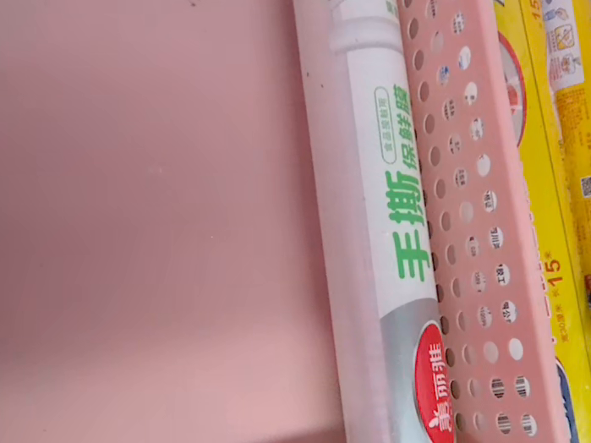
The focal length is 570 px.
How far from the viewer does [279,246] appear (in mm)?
269

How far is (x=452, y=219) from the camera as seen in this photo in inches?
9.89

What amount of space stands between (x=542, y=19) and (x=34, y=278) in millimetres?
284

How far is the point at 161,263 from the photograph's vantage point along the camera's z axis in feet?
0.829

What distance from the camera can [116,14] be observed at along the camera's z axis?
273 millimetres

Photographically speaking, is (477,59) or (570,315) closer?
(477,59)

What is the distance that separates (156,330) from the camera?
0.246m

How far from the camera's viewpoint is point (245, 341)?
25.4cm

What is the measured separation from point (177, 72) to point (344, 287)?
0.383 ft

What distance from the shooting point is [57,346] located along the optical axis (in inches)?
9.22

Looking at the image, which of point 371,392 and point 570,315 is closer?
point 371,392

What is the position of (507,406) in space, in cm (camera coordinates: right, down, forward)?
(8.9, 7.3, 22.0)

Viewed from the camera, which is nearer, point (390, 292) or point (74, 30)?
point (390, 292)

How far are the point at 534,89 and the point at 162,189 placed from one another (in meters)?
0.197

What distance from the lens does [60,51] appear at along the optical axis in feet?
0.860

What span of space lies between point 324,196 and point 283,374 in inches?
3.03

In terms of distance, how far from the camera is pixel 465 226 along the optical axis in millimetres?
244

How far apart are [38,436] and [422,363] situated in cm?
14.8

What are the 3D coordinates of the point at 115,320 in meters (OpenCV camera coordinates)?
(-0.070, 0.039, 0.242)

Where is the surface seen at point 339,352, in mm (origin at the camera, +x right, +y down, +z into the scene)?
(20, 54, 243)

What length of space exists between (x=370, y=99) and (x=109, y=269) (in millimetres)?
127
